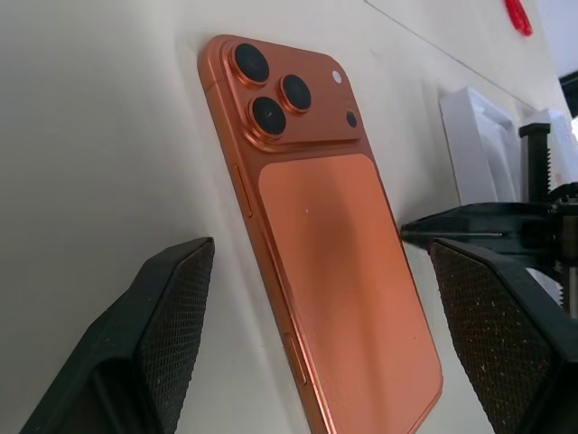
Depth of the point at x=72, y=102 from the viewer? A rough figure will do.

Approx. 9 cm.

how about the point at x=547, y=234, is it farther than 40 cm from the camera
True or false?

False.

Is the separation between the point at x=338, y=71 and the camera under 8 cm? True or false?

False.

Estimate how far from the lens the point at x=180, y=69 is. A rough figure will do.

Approx. 12 cm.

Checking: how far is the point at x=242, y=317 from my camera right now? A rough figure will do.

Approx. 11 cm.

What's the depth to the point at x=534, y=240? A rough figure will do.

Approx. 17 cm.

